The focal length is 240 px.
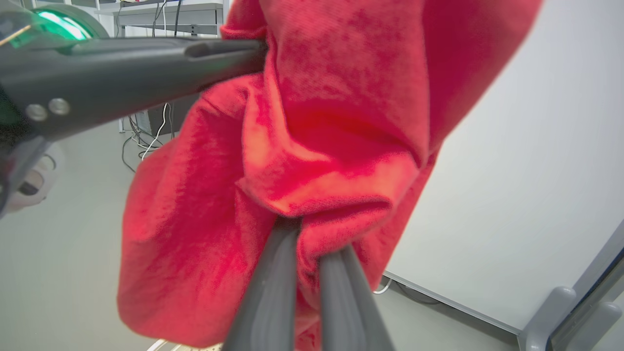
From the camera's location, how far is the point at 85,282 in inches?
25.25

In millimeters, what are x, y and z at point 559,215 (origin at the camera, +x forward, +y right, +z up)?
(431, 478, -80)

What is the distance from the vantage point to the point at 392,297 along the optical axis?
2.261 feet

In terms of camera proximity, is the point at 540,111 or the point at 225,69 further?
the point at 540,111

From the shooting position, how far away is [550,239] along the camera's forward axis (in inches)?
17.74

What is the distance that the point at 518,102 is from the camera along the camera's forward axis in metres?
0.414

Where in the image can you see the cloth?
(312,234)

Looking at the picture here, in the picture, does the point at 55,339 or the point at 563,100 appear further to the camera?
the point at 55,339

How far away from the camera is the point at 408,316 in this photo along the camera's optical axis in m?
0.638

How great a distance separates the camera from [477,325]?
62.4 centimetres

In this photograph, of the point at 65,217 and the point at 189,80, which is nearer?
the point at 189,80

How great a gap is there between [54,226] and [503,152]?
138.6 centimetres

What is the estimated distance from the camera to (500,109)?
43.0cm

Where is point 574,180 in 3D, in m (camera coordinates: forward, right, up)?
(0.404, 0.479, -0.013)

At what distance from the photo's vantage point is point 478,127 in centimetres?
45.8

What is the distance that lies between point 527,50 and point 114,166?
1694mm

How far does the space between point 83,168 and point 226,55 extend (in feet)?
5.395

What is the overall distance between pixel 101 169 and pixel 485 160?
5.361 ft
